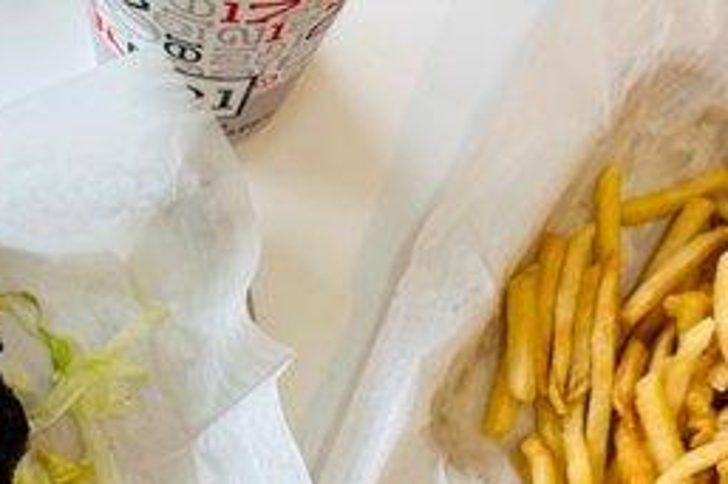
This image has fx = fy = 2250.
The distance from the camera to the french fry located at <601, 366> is 25.5 inches.
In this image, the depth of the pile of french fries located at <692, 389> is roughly 25.6 inches.
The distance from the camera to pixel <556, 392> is 25.6 inches.
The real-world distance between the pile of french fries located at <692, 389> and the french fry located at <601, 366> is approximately 1.1 inches.
